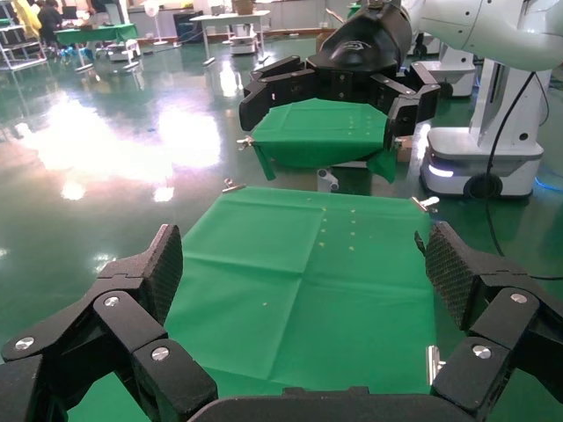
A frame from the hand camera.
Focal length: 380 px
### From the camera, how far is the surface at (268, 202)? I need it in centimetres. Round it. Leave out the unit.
106

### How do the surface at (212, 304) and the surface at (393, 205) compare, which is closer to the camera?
surface at (212, 304)

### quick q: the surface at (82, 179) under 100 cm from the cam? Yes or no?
No.

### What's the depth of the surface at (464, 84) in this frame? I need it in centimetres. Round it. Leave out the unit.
348

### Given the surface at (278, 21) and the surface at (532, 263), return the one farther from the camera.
surface at (278, 21)

